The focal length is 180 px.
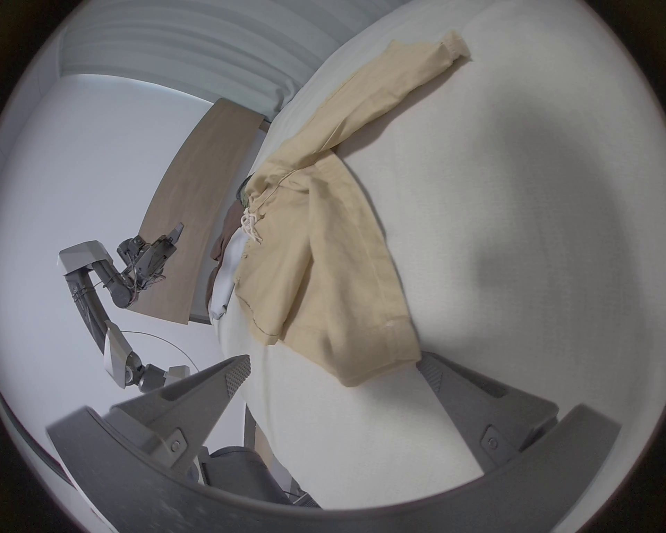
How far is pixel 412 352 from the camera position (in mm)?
77

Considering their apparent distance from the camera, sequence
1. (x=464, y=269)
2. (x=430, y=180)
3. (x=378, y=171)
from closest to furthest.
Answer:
(x=464, y=269) < (x=430, y=180) < (x=378, y=171)

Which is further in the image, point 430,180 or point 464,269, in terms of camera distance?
point 430,180

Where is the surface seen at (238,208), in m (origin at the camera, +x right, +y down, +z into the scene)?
(-0.306, -0.193, 0.531)

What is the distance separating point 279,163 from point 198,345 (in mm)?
1058

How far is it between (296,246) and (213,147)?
1.248 meters

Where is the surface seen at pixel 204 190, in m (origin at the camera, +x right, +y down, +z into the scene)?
(-0.740, -0.445, 0.855)

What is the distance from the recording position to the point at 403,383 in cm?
7.6

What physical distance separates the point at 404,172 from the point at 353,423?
161 mm

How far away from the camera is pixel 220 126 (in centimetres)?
88.4

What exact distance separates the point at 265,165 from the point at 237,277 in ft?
0.795

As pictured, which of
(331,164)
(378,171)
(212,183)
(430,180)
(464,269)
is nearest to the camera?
(464,269)

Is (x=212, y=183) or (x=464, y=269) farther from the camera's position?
(x=212, y=183)

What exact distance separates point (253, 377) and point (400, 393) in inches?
8.49

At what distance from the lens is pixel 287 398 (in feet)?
0.471

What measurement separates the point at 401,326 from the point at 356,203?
0.300 ft

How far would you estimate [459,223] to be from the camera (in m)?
0.073

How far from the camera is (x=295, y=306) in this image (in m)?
0.166

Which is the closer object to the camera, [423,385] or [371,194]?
[423,385]

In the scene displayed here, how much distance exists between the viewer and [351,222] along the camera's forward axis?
0.427 feet

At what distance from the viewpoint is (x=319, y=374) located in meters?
0.121

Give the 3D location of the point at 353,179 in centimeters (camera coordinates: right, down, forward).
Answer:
(1.7, -7.1, 13.6)

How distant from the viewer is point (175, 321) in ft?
2.408
